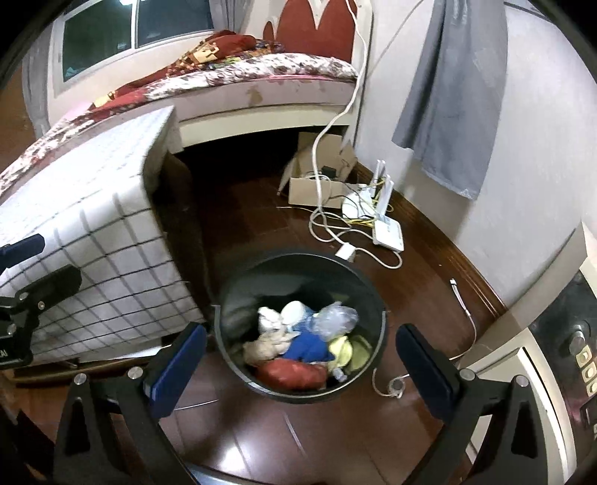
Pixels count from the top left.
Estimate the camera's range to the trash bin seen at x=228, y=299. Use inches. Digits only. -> 12.4
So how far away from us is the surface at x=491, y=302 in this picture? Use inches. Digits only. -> 20.8
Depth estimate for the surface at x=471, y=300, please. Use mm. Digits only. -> 578
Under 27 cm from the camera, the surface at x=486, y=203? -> No
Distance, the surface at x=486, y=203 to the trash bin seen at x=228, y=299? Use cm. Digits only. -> 69.5
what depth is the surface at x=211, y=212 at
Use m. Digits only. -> 0.812
